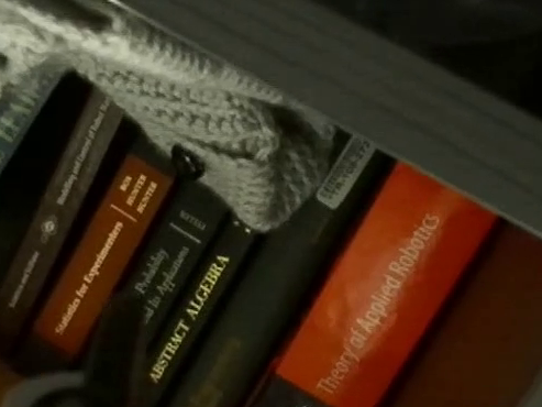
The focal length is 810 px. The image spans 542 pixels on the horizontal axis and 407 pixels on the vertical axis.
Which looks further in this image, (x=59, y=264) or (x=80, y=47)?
(x=59, y=264)

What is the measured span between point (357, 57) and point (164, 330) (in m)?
0.241

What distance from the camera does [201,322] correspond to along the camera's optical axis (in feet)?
1.330

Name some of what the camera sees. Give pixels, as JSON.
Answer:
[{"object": "grey knitted towel", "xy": [172, 85]}]

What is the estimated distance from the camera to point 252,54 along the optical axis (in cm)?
21.1

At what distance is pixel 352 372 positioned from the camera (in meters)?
0.372

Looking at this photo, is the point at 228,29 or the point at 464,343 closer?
the point at 228,29

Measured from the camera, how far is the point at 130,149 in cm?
42.1

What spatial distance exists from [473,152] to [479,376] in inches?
3.48

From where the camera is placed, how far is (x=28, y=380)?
44.4 centimetres

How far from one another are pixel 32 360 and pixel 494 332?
0.887ft

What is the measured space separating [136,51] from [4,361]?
277 millimetres

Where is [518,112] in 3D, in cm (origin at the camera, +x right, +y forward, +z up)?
(6.0, 20.2, 2.2)

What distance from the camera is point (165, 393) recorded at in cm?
41.5

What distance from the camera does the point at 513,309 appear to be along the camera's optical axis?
0.877 ft

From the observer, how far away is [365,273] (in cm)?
36.5

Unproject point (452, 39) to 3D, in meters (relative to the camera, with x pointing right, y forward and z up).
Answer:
(0.081, 0.371, 0.073)

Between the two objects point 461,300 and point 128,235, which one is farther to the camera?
point 128,235
